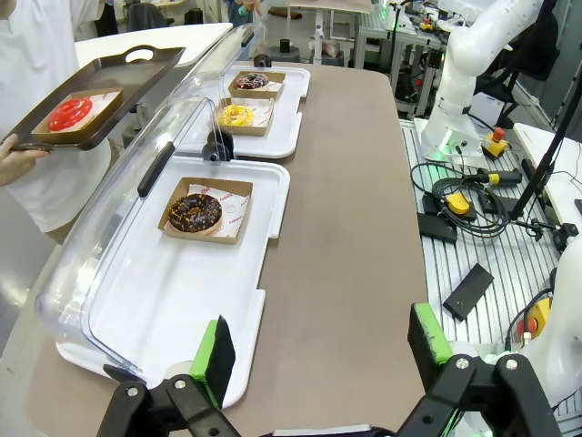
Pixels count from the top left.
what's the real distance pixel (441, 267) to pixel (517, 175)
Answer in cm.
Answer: 47.6 cm
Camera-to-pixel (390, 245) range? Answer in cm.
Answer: 55.2 cm
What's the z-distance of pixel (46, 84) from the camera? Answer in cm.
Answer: 54.9 cm
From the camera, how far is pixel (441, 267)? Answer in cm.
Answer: 69.8 cm
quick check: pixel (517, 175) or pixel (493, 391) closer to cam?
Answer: pixel (493, 391)
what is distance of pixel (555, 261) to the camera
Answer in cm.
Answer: 68.9 cm
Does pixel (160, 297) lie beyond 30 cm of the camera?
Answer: yes
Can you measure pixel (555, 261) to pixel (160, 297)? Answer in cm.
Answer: 94.9 cm
